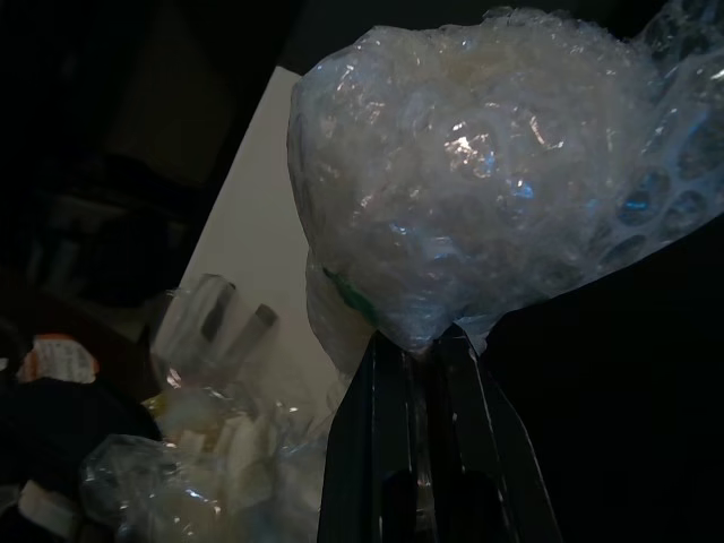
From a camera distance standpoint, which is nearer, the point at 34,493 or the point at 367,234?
the point at 367,234

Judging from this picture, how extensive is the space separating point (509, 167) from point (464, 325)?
0.033 meters

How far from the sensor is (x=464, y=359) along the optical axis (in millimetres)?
83

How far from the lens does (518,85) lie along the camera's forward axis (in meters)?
0.085

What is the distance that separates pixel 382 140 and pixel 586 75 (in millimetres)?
41

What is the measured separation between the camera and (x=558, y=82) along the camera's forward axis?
0.085m

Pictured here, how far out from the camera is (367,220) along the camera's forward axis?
0.258ft

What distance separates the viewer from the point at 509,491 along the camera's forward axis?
0.210 ft

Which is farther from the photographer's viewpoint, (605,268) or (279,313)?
(279,313)

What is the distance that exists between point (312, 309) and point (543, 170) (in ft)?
0.220

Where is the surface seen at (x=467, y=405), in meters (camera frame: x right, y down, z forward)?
(0.016, 0.021, 0.074)

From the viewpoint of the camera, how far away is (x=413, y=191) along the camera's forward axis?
0.077 metres

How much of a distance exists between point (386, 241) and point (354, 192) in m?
0.010

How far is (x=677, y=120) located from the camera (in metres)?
0.080

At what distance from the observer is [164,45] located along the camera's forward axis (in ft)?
2.710

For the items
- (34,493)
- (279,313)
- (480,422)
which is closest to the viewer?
(480,422)

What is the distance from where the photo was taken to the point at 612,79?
0.086 metres

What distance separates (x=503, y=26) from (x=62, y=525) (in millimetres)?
290

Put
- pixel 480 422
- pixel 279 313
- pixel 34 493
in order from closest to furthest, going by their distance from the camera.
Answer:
pixel 480 422
pixel 34 493
pixel 279 313

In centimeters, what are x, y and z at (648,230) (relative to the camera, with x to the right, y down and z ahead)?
(5.2, -0.7, 8.5)

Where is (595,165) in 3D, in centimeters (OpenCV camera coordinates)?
(3.9, -1.8, 7.8)
